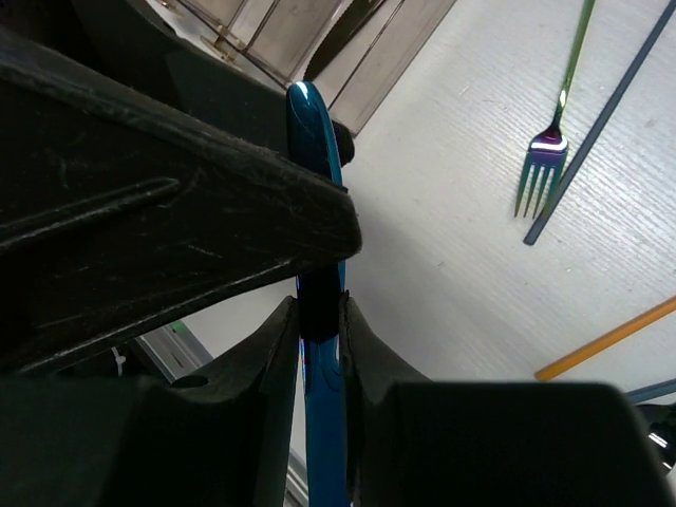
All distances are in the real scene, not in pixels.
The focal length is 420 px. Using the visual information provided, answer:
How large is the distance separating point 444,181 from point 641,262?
132mm

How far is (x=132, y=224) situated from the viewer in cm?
7.8

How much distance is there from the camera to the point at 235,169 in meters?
0.076

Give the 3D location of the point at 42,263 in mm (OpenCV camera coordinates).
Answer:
(-57, 1, 78)

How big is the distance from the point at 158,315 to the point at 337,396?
0.274ft

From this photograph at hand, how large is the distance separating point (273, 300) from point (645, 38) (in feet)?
1.027

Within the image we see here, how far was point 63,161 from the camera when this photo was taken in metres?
0.071

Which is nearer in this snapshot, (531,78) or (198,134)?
(198,134)

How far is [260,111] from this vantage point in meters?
0.152

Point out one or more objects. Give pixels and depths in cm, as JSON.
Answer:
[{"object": "blue-teal utensil", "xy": [317, 137], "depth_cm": 12.4}, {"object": "containers", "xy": [306, 42], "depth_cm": 33.0}]

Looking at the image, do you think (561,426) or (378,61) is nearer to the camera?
(561,426)

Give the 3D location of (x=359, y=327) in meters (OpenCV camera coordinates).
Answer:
(0.006, 0.018, 0.110)

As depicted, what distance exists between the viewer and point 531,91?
269 mm

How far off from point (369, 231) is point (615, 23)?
0.202 metres

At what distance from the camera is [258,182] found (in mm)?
78

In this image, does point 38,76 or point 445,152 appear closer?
point 38,76

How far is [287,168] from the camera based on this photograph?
79 mm

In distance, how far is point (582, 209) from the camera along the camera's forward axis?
10.28 inches
